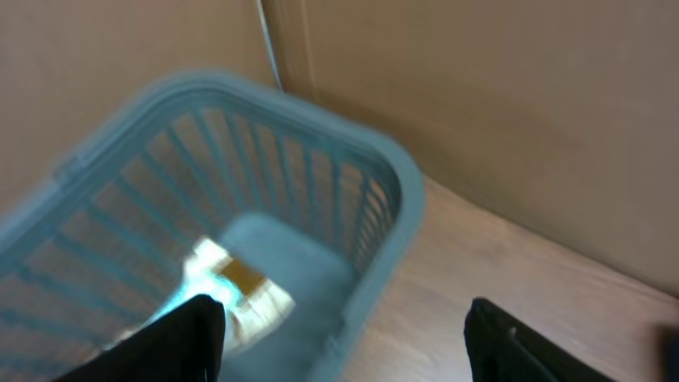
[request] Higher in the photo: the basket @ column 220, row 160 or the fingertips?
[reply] the basket @ column 220, row 160
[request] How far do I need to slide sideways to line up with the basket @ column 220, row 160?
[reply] 155 mm to the left
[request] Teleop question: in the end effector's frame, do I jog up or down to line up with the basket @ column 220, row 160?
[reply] down
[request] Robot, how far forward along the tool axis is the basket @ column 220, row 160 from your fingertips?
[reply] 345 mm
